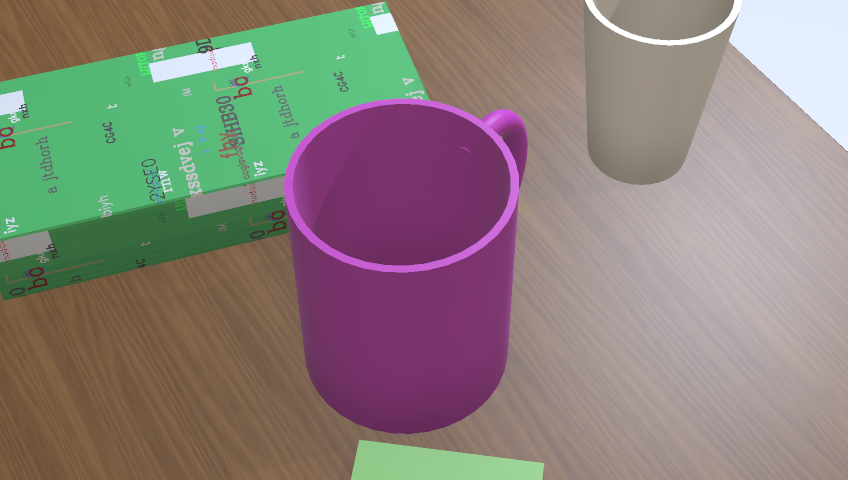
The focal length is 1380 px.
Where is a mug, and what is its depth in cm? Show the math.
Position in the image: (405, 214)
Endpoints: (380, 430), (412, 99)
Span in pixels = sqrt((412 - 380)**2 + (430 - 99)**2) = 333 px
Actual span ~ 13.0 cm
Depth = focal length * actual span / span in pixels = 1380 * 13.0 / 333 = 53.9 cm
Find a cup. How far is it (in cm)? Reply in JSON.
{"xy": [650, 80], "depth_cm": 56.8}
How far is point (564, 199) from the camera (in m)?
0.622
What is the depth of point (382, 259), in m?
0.586
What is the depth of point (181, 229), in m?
0.587
